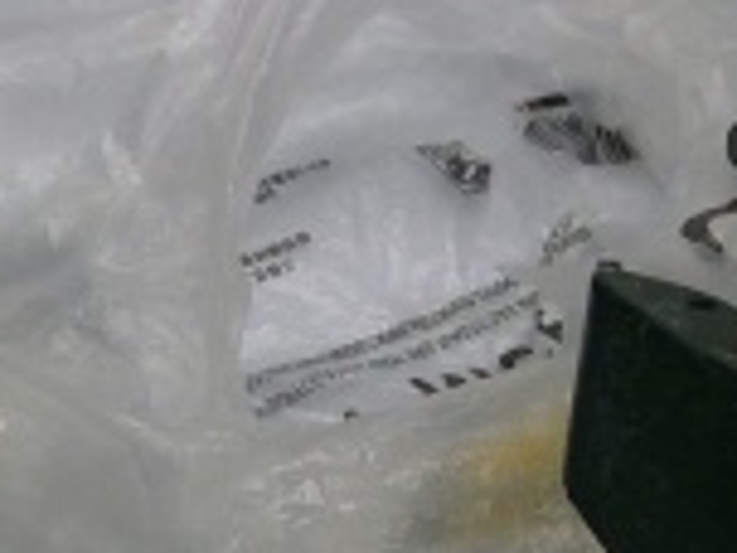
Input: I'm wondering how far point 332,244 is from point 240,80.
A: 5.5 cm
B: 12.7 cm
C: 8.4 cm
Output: A
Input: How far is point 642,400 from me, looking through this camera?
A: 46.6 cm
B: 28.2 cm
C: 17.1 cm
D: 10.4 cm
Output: D
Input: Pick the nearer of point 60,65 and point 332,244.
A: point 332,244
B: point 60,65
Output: B
